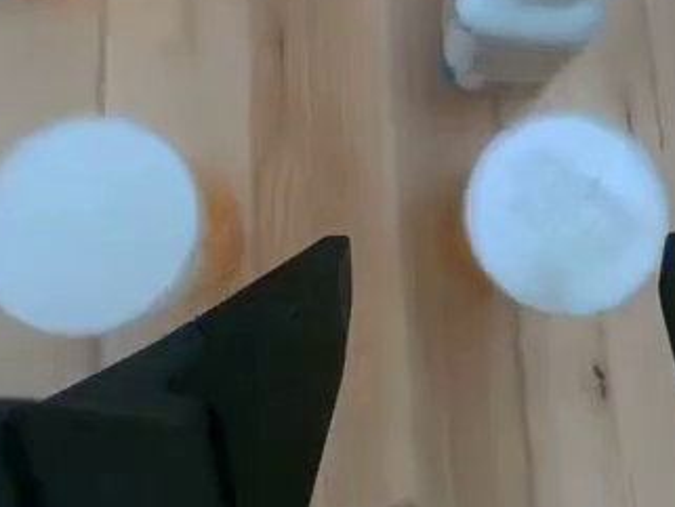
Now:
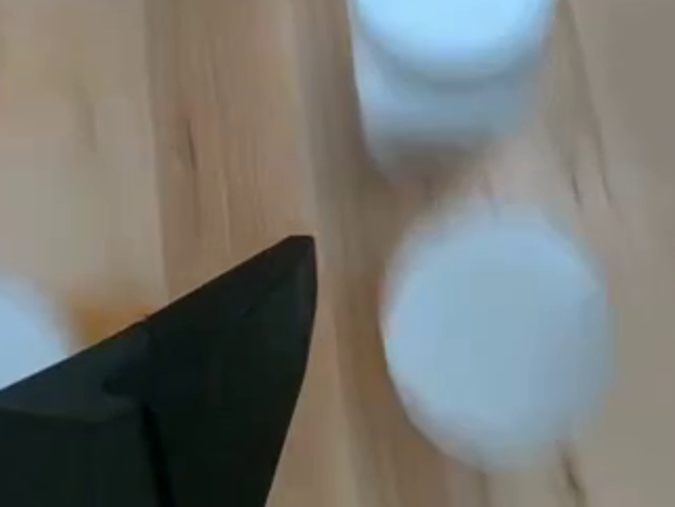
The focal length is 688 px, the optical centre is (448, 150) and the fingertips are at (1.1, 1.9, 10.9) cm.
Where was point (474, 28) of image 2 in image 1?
out of view
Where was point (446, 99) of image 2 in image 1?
[535, 16]
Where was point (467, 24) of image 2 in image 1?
out of view
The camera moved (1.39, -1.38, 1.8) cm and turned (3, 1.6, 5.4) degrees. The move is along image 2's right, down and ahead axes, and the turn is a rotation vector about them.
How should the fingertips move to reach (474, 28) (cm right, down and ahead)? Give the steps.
Same point in image 1: out of view, so can't triangulate
Estimated depth ≈ 12.5 cm
Right of the camera = (x - centre x) * depth / focal length = (474 - 448) * 12.5 / 688 = 0.5 cm
Down from the camera = (y - centre y) * depth / focal length = (28 - 150) * 12.5 / 688 = -2.2 cm
From the fingertips = (right, down, depth) - fingertips = (0.5, -2.2, 12.5) - (1.1, 1.9, 10.9) = (-0.6, -4.1, 1.6) cm
If I closed now, would that point be between the fingertips? no
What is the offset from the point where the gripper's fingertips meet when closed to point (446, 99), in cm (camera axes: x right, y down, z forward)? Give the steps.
Same point in image 1: (535, 16)
Lens distortion: small
With the camera's turn undone = (535, 16) rotated by (-3, -1.6, -5.4) degrees = (504, 47)
Disparity in x = 504 - 446 = 58 px
Pixels from centre = 504 - 448 = 56 px
Depth = (focal length * move right - pixels from centre * move ahead) / disparity = (688 * 1.39 - 56 * 1.8) / 58 = (956.32 - 100.8) / 58 = 855.52 / 58 = 14.8 cm
Right of the camera = (x - centre x) * depth / focal length = (446 - 448) * 14.8 / 688 = 0.0 cm
Down from the camera = (y - centre y) * depth / focal length = (99 - 150) * 14.8 / 688 = -1.1 cm
From the fingertips = (right, down, depth) - fingertips = (0.0, -1.1, 14.8) - (1.1, 1.9, 10.9) = (-1.1, -3.0, 3.9) cm
If I closed now, would that point be between the fingertips? no
